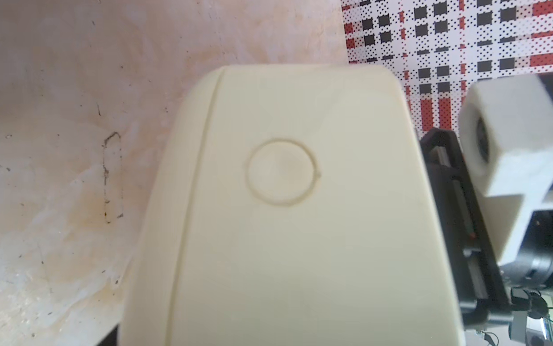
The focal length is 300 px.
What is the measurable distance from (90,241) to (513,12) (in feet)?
2.13

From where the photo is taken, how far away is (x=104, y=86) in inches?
7.85

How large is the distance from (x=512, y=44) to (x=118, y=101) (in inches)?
23.98

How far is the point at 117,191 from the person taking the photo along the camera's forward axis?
21.4 cm

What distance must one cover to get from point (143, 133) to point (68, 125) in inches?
1.97

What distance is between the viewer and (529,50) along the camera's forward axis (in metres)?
0.49

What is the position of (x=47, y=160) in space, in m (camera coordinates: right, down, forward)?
(-0.134, -0.008, 0.177)

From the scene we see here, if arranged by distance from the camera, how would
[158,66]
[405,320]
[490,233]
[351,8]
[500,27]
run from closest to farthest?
[405,320]
[490,233]
[158,66]
[500,27]
[351,8]

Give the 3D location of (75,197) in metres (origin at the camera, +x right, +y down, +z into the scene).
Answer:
(-0.126, 0.013, 0.192)

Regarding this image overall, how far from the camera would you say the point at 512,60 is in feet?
1.65

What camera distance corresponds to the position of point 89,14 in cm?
18.7

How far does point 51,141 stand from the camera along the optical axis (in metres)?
0.18

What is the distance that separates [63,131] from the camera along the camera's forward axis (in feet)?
0.60

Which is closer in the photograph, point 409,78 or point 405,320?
point 405,320

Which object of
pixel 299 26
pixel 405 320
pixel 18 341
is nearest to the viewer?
pixel 405 320

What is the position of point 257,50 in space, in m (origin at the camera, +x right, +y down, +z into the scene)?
(-0.022, -0.133, 0.337)

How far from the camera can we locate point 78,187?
192 millimetres

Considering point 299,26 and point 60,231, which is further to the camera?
point 299,26

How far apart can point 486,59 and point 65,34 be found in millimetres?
624

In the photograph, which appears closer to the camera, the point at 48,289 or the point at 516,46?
the point at 48,289

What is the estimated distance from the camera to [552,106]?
0.09 m

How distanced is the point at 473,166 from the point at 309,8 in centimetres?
39.8

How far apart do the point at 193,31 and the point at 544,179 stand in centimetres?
25.7
